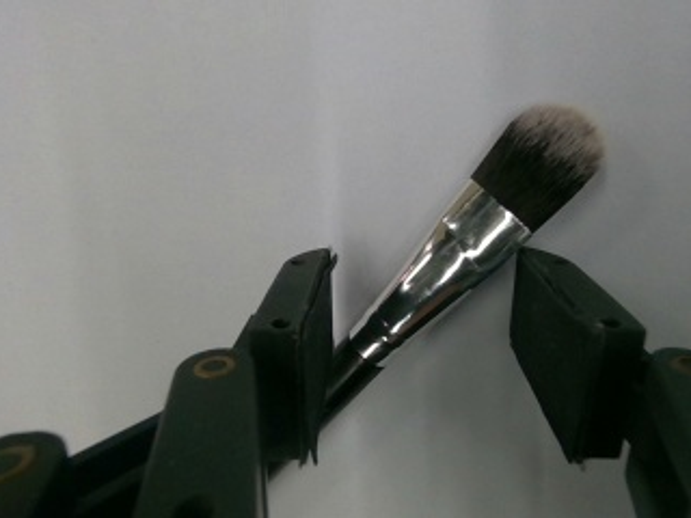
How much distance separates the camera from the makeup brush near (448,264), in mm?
about 102 millimeters

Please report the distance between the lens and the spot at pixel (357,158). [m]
about 0.112 meters

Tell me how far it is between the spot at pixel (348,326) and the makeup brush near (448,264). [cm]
about 3.2 centimeters

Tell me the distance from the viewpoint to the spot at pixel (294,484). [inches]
about 5.2 inches

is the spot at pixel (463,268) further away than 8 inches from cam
no

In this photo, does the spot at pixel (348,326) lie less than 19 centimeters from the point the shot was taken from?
yes

